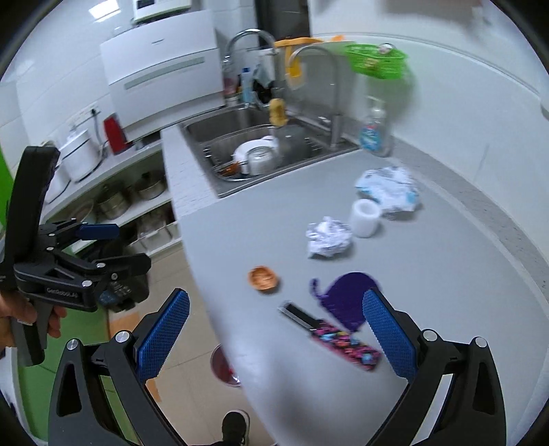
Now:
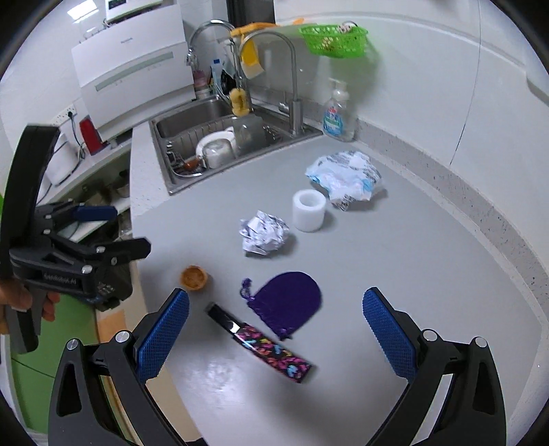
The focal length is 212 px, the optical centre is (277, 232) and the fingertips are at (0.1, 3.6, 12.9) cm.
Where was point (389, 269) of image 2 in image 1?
[430, 271]
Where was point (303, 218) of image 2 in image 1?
[361, 225]
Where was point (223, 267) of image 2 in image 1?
[290, 268]
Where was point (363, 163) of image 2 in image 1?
[405, 178]
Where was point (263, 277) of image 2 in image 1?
[329, 277]
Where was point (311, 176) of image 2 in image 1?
[361, 187]
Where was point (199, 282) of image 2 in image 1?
[268, 282]
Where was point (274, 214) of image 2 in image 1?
[339, 219]
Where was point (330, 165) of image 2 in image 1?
[378, 179]
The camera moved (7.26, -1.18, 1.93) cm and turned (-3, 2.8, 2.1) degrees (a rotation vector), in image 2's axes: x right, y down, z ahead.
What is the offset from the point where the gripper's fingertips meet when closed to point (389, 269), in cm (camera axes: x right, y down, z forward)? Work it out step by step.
Same point in image 1: (430, 271)
Lens distortion: too large to triangulate
Estimated depth ≈ 24.1 cm
Right of the camera ≈ 14.4 cm
Down from the camera ≈ 4.7 cm
From the fingertips = (right, down, depth) - fingertips = (14.4, 4.7, 24.1) - (0.1, 3.6, 12.9) = (14.3, 1.1, 11.2) cm
Would the fingertips close on that exact spot? no
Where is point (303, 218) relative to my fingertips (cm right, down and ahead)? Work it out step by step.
Same point in image 1: (361, 225)
Lens distortion: too large to triangulate
Estimated depth ≈ 26.7 cm
Right of the camera = (x - centre x) · depth / focal length = (303 - 277) · 26.7 / 212 = 3.3 cm
Down from the camera = (y - centre y) · depth / focal length = (218 - 232) · 26.7 / 212 = -1.8 cm
From the fingertips = (right, down, depth) - fingertips = (3.3, -1.8, 26.7) - (0.1, 3.6, 12.9) = (3.2, -5.4, 13.8) cm
Would the fingertips close on that exact spot? no
